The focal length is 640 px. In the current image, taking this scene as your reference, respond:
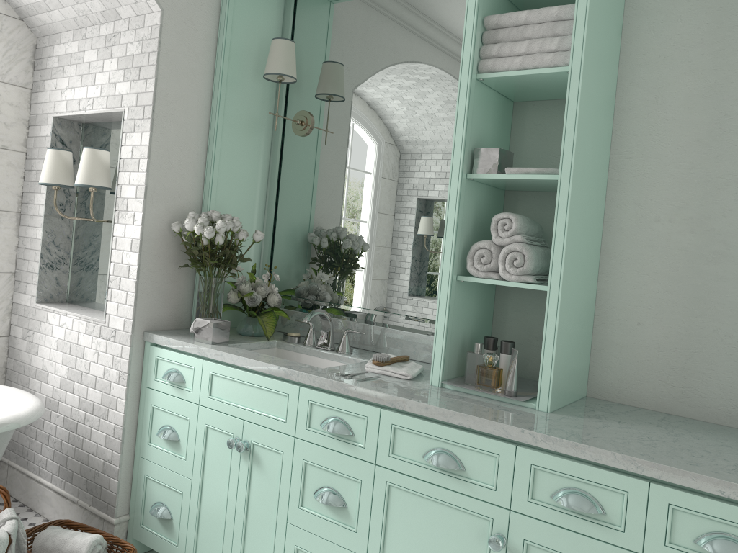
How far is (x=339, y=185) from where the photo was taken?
347 cm

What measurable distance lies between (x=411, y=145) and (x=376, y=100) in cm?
34

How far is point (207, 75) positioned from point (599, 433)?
260 centimetres

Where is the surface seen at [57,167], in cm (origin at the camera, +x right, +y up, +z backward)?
(-171, 45, -350)

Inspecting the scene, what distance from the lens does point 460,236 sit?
258cm

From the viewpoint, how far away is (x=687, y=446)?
2.03 m

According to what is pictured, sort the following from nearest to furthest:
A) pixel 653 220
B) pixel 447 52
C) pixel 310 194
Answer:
pixel 653 220, pixel 447 52, pixel 310 194

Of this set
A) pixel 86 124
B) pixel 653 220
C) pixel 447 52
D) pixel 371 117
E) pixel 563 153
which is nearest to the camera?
pixel 563 153

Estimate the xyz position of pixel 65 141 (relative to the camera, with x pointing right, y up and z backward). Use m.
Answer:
(-1.79, 0.64, -3.76)

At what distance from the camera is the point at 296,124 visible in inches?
142

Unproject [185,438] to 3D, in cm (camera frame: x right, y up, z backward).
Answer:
(-87, -89, -302)

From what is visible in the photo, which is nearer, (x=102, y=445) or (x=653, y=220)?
(x=653, y=220)

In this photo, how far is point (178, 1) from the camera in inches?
127

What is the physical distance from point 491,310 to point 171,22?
2.12 metres

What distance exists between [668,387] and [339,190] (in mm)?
1856

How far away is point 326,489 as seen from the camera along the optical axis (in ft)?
8.21

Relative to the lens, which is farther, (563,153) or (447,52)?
(447,52)

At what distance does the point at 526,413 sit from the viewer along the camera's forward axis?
226 centimetres

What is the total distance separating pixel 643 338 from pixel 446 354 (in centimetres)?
78

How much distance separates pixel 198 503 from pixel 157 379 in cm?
63

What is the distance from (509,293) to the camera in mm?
2873

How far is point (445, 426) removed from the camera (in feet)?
7.29

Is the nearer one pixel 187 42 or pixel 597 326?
pixel 597 326
